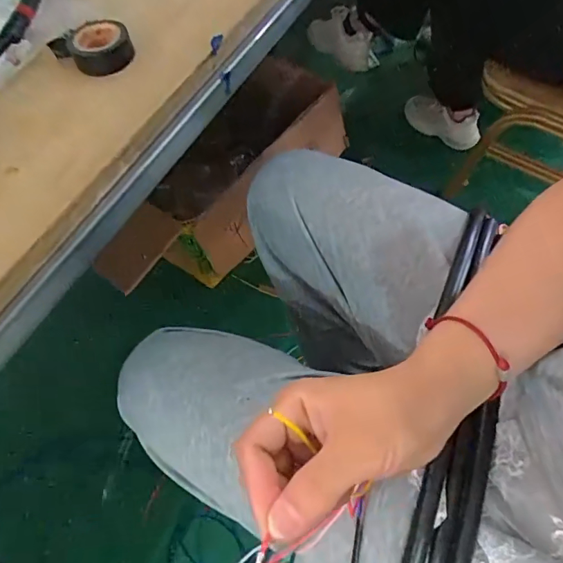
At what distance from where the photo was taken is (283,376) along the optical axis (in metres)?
0.383

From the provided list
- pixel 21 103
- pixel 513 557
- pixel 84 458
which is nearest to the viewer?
pixel 513 557

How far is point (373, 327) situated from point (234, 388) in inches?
6.73

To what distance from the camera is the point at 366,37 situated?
1.125 meters

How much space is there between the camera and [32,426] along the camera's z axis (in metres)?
0.810

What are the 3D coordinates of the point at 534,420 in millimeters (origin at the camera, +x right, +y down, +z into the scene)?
(158, 87, 283)

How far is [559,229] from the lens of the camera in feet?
0.950

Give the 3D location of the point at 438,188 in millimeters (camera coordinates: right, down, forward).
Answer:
(425, -251, 1224)

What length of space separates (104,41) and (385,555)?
448 millimetres

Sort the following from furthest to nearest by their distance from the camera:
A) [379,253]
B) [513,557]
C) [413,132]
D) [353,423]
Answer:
[413,132] > [379,253] > [513,557] > [353,423]

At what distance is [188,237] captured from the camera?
0.904m

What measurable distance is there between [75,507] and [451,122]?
1.214 metres

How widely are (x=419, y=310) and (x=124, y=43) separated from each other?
336mm

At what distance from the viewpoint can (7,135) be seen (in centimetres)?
31.1

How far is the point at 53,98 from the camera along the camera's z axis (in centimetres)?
33.0

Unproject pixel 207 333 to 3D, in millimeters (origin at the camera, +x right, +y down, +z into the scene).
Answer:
(-73, 51, 447)

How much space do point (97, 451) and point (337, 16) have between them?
1.073 metres

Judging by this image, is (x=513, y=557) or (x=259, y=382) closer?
(x=513, y=557)

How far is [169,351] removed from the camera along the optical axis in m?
0.410

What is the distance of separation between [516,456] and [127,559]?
0.716 m

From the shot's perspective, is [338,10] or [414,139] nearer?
[338,10]

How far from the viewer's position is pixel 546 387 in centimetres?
27.4
